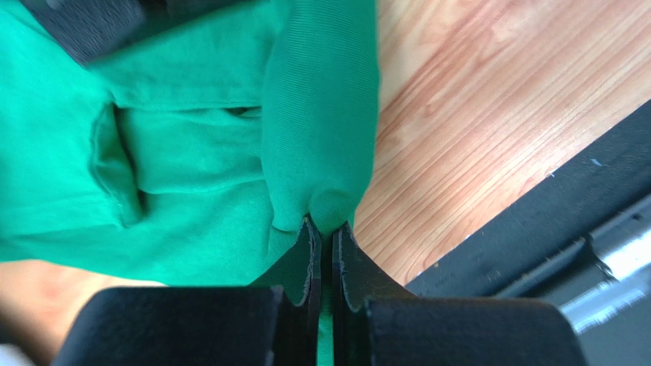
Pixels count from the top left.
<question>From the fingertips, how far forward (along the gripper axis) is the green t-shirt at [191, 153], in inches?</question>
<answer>1.9 inches</answer>
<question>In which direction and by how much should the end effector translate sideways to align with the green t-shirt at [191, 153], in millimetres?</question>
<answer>Left: 75 millimetres</answer>
